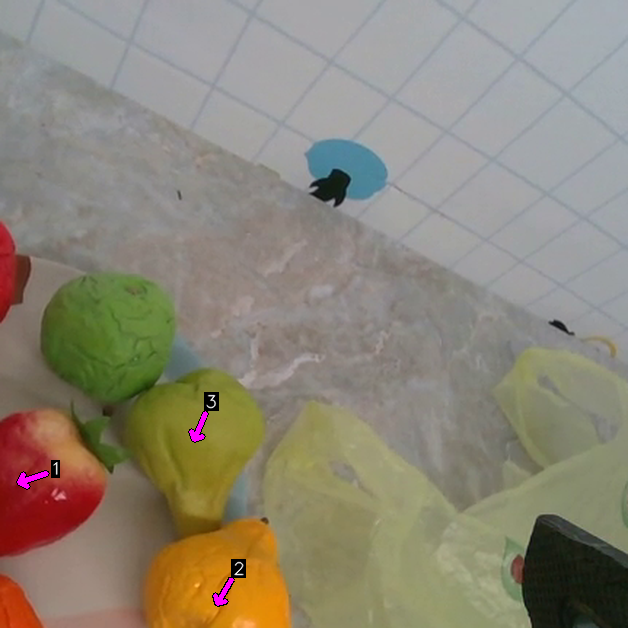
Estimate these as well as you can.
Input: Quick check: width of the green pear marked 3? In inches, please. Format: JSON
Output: {"value_in": 2.7}
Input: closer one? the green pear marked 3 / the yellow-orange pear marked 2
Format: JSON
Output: {"value": "yellow-orange pear"}
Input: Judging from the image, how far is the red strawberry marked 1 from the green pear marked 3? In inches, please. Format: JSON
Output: {"value_in": 3.2}
